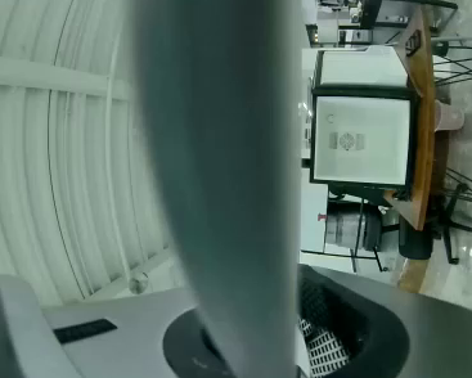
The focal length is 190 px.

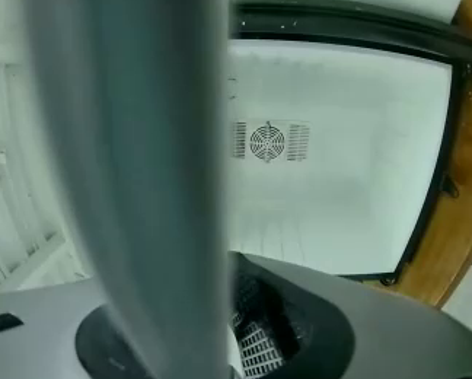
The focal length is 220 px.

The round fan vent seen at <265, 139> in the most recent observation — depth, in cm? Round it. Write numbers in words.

Fifty centimetres

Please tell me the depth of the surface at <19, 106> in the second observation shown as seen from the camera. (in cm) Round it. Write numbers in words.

One hundred fourteen centimetres

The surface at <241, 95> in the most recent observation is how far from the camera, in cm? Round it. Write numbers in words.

Forty-six centimetres

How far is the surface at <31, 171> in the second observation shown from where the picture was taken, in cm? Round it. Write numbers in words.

One hundred thirty-nine centimetres

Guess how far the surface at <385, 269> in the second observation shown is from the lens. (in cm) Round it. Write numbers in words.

Thirty-nine centimetres

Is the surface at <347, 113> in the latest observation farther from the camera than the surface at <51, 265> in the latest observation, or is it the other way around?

The surface at <51, 265> in the latest observation

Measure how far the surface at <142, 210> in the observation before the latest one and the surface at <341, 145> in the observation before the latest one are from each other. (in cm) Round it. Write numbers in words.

One hundred ninety-three centimetres

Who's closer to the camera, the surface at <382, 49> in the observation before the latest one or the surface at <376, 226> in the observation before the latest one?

The surface at <382, 49> in the observation before the latest one

